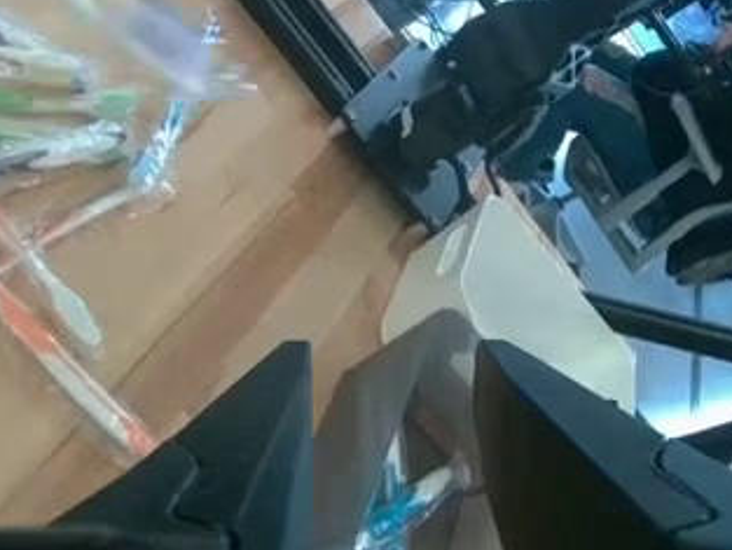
> which is deeper the point at <429, 450> or the point at <712, 211>
The point at <712, 211>.
> Camera distance of the point at <513, 64>? In inches, please.
21.1 inches.
> What's the depth to the point at <571, 548>? In inches, please.
3.0 inches.
> Which of the point at <22, 420> and the point at <309, 150> is the camera farther from?
The point at <309, 150>.
> From where this photo was taken, how far away is the point at <164, 132>? In inches, please.
18.0 inches.
